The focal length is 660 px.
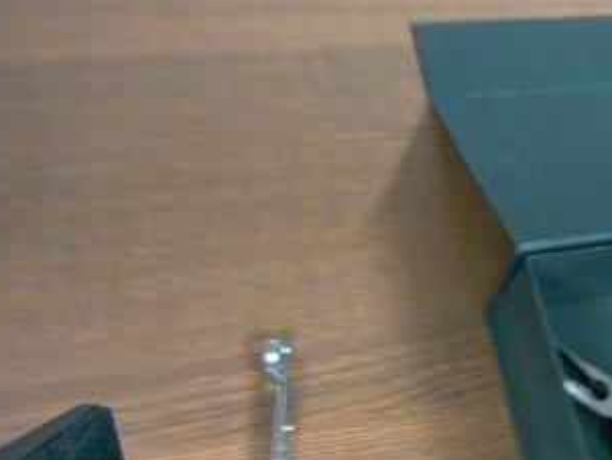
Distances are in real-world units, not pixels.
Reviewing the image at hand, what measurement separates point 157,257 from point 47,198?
8.1 centimetres

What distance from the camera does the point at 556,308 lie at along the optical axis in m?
0.397

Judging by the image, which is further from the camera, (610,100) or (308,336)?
(610,100)

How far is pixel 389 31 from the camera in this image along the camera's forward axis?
51.0 cm

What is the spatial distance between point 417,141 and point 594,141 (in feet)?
0.401

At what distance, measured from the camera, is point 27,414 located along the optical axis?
1.254 feet

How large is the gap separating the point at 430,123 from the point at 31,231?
0.868ft

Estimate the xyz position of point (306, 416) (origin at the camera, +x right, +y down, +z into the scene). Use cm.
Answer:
(0.2, 10.3, 37.6)

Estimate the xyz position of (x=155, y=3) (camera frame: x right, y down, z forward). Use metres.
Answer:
(-0.111, -0.172, 0.523)

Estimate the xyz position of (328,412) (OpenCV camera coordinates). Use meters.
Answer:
(0.014, 0.101, 0.376)

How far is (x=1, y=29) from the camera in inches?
20.08

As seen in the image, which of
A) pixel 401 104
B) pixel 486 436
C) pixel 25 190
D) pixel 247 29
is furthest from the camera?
pixel 247 29

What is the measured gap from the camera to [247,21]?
0.514m

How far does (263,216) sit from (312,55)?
0.463 ft

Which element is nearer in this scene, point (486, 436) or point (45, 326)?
point (486, 436)

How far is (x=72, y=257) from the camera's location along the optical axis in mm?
425

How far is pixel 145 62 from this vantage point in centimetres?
49.5

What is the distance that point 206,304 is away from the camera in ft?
1.338

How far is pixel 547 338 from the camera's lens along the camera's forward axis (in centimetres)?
30.1

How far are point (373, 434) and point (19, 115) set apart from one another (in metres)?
0.311

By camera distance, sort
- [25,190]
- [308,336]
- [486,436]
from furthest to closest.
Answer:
1. [25,190]
2. [308,336]
3. [486,436]

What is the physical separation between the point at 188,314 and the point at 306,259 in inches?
2.97

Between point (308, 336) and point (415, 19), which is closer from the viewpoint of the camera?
point (308, 336)
